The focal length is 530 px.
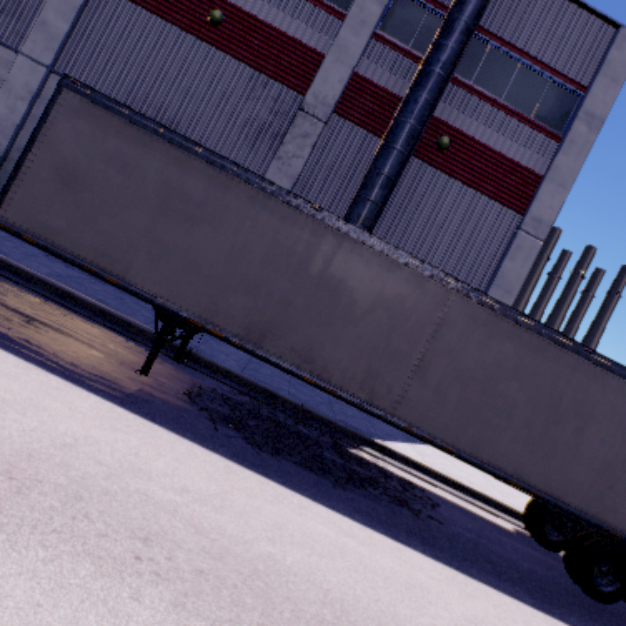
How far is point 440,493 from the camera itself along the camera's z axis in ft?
38.5

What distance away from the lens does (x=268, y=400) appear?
12173mm

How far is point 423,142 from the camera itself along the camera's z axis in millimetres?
16928

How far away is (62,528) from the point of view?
4.34 meters

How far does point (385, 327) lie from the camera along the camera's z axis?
9.35 m

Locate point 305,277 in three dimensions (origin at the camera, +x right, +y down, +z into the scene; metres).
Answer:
(-0.10, -0.63, 9.35)

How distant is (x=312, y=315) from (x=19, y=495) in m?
5.60

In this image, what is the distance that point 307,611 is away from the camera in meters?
4.79

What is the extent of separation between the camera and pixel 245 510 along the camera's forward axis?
622cm

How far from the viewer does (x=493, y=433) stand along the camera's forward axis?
9.37 m

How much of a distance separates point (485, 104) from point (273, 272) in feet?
38.0

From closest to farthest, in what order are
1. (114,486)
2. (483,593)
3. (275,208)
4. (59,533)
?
1. (59,533)
2. (114,486)
3. (483,593)
4. (275,208)

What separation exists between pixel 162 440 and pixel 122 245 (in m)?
3.85

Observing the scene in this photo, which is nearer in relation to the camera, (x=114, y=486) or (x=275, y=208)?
(x=114, y=486)

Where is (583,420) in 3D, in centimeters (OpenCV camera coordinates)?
(491, 194, 936)

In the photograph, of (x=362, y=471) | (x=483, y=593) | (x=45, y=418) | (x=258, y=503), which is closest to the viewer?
(x=45, y=418)

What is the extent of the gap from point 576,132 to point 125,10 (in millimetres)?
14701

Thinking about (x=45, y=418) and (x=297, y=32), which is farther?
(x=297, y=32)

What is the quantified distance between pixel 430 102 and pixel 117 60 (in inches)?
378

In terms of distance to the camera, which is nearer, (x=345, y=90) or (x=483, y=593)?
(x=483, y=593)

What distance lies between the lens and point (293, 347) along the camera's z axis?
937cm

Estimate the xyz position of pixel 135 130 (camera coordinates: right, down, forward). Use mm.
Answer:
(-3015, -3135, 9333)

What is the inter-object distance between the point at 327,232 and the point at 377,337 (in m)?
2.04
